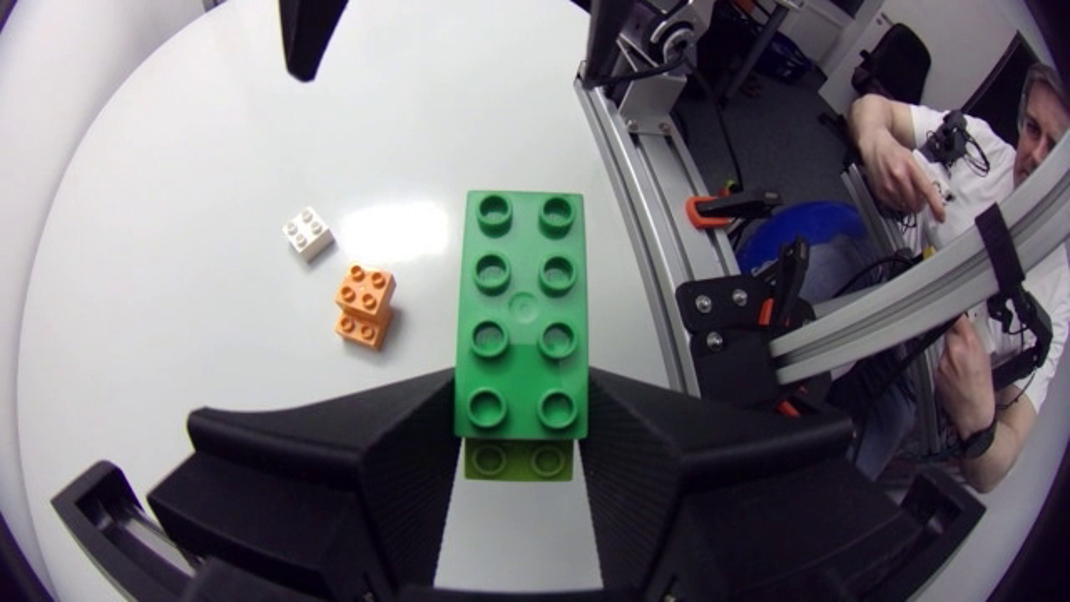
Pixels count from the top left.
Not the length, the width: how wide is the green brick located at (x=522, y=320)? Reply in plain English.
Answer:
About 3.1 cm, judging by the image.
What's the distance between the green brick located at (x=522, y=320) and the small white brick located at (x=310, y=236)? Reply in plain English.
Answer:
roughly 24.1 cm
